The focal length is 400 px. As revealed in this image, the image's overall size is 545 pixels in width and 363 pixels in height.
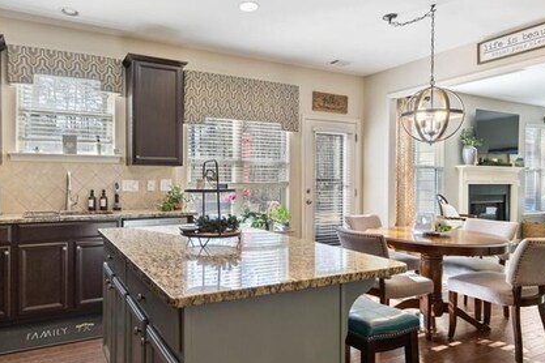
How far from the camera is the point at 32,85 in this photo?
3.80m

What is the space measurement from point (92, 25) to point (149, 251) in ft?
10.2

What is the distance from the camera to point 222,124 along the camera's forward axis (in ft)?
16.5

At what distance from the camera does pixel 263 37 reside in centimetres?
448

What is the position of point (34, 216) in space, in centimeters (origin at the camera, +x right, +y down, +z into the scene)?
(-216, 31, 342)

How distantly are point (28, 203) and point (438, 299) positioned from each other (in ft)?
12.8

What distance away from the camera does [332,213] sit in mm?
6010

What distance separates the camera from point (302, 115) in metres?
5.63

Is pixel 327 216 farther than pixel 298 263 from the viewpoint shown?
Yes

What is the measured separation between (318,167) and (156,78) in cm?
269

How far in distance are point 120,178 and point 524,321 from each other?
4.20m

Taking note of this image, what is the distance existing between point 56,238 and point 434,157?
5.96 metres

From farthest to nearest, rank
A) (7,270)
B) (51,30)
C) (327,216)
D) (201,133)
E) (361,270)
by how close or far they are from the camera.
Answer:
(327,216), (201,133), (51,30), (7,270), (361,270)

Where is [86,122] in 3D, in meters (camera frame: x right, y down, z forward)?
(-1.99, -0.64, 4.09)

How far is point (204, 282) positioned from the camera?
1354 mm

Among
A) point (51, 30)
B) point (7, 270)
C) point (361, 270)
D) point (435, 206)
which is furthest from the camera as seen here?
point (435, 206)

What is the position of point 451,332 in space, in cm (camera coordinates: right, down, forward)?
(146, 125, 349)

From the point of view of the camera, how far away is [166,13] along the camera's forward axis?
3.73 metres

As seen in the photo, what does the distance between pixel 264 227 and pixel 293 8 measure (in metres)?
2.54

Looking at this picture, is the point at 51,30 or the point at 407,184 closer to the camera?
the point at 51,30

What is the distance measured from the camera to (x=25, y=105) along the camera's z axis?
3750 millimetres

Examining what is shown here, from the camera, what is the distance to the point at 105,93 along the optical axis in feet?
13.7

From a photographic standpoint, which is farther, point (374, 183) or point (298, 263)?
point (374, 183)
